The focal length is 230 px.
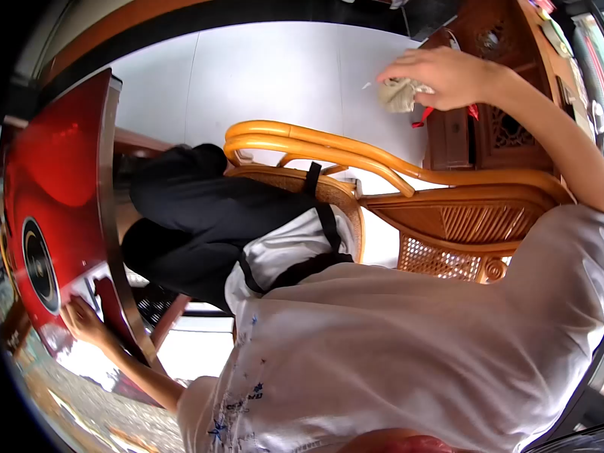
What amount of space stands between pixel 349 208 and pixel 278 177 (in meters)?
0.22

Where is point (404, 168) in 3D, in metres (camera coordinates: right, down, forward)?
(0.201, -0.115, 0.417)

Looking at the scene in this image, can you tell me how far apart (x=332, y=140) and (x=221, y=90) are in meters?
0.84

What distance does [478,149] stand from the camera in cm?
60.2

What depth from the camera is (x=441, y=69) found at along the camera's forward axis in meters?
0.19

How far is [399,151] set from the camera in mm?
1049

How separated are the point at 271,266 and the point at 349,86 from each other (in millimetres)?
986

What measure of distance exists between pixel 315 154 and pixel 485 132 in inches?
25.02

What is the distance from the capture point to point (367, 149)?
41.1 cm

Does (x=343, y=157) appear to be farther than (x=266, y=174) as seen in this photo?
No

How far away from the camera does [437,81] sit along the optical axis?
20.3cm

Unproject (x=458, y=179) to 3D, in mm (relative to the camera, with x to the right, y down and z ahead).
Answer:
(307, -93, 378)

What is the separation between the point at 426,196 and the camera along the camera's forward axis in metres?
0.43

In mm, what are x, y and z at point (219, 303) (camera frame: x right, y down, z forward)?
(-218, 199, 554)

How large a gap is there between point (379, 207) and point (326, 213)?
19.6 centimetres

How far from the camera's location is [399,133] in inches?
40.83

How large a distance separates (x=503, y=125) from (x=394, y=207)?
492 mm

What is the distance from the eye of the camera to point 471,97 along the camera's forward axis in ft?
0.61

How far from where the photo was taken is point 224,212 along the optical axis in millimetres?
458
